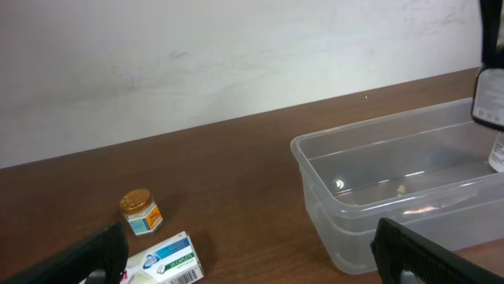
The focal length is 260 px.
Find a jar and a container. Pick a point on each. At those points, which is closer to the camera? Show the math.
Jar: at (138, 207), depth ≈ 31.3 cm
Container: at (398, 166), depth ≈ 34.5 cm
Compare the depths: 31.3 < 34.5
Answer: jar
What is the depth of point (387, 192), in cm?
33.6
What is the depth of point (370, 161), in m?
0.33
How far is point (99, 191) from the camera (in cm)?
43.9
